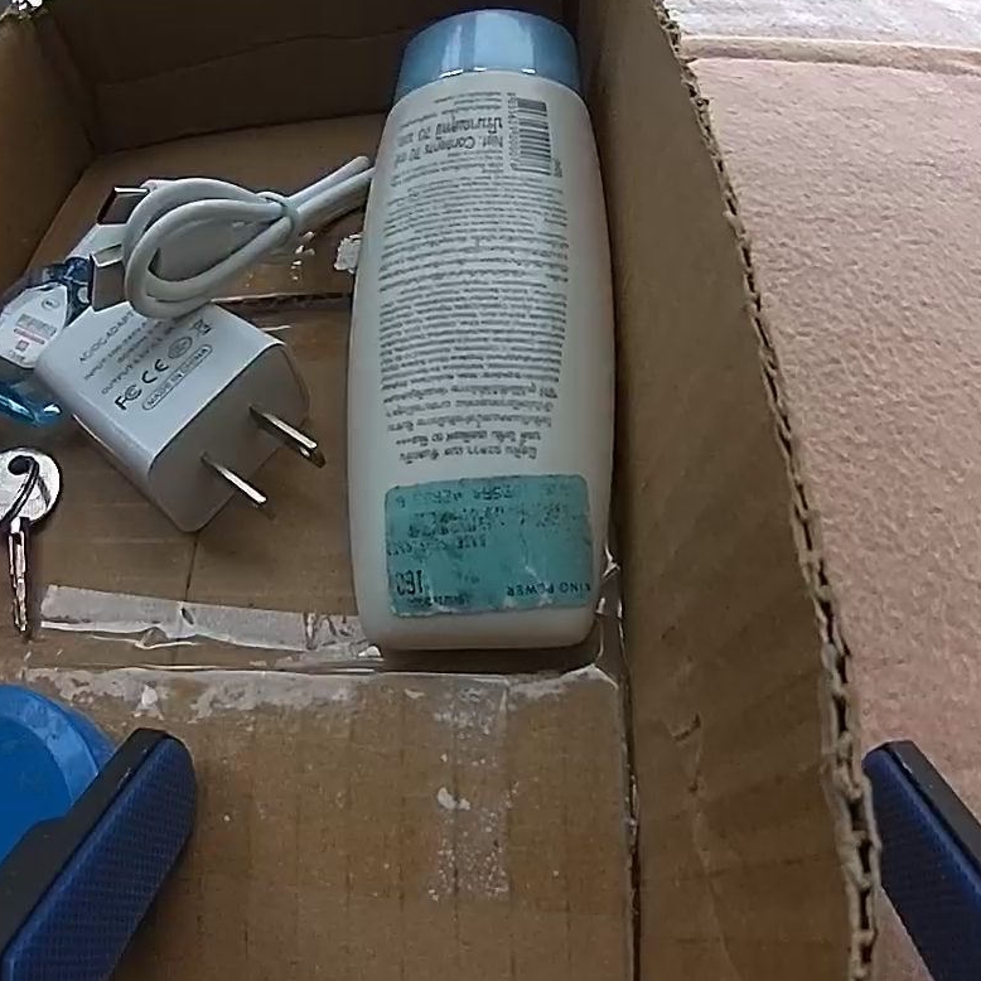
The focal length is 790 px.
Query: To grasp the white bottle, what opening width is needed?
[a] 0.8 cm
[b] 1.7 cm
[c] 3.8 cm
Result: [c]
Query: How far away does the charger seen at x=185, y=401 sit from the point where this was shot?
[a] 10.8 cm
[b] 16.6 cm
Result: [a]
